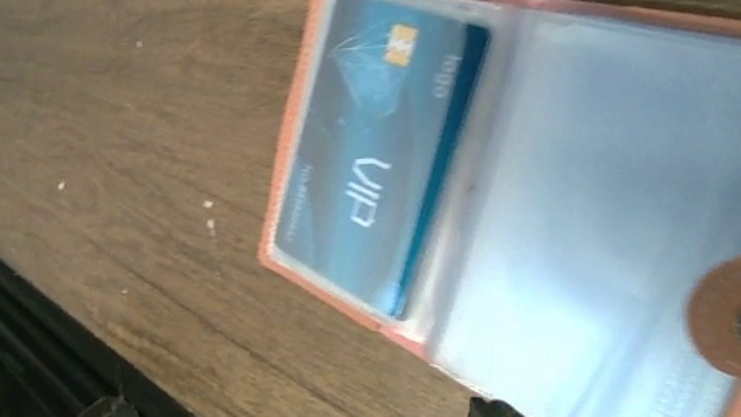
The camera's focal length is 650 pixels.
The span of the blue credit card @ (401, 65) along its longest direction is 9 cm.
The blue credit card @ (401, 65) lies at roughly 18 cm from the camera.
